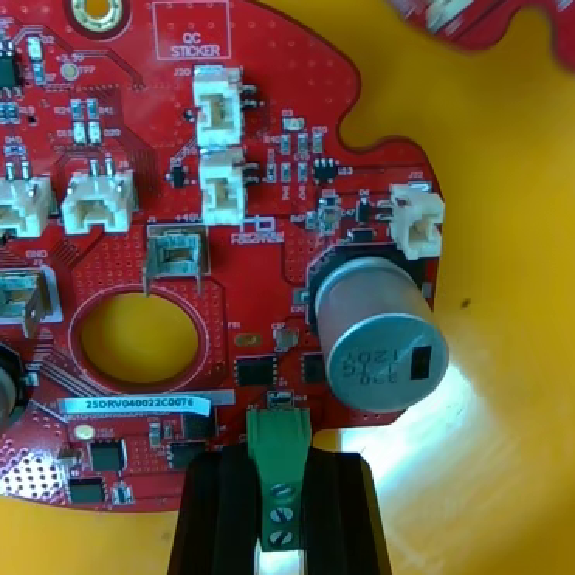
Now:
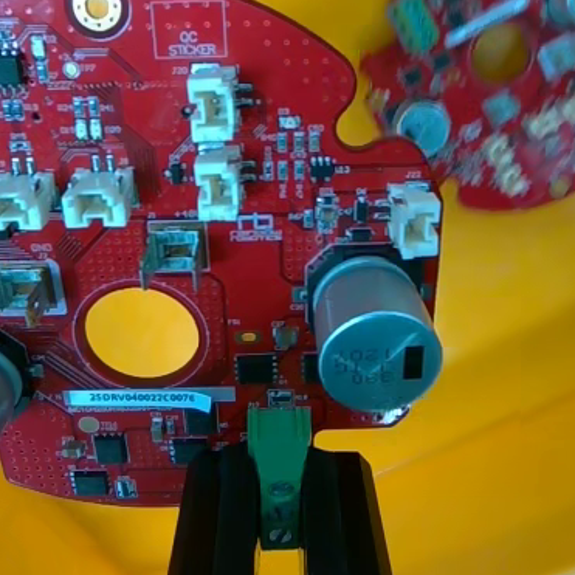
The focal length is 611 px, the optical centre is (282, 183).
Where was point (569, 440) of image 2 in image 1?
out of view
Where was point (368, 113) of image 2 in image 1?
out of view
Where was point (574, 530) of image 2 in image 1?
out of view
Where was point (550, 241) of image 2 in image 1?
out of view
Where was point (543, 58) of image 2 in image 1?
out of view
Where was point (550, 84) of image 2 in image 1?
out of view
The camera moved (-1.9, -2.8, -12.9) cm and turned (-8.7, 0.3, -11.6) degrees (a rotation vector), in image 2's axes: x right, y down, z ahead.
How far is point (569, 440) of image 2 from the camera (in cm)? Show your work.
In image 1: out of view, so can't triangulate
Depth by eye ≈ 25.4 cm
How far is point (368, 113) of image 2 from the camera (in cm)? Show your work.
In image 1: out of view, so can't triangulate
Depth by eye ≈ 20.8 cm
